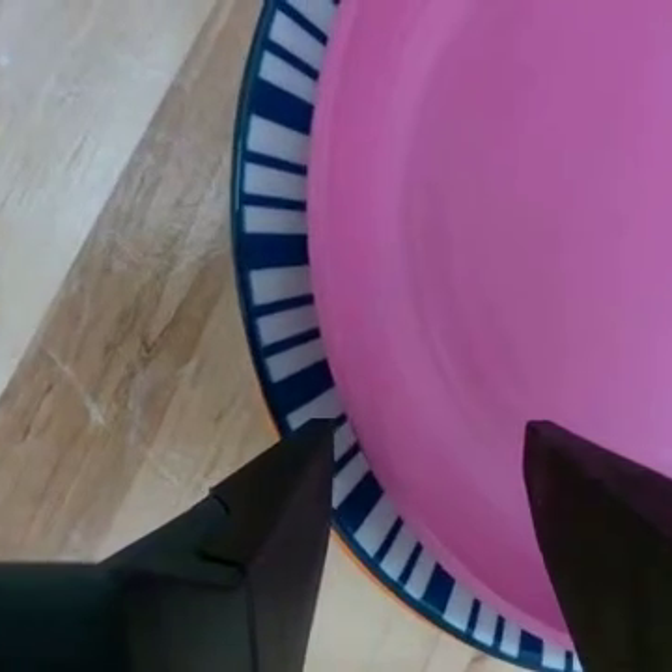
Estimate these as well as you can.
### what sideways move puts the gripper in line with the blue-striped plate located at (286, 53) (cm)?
Left by 2.5 cm

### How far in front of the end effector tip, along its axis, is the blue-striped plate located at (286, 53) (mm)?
19 mm

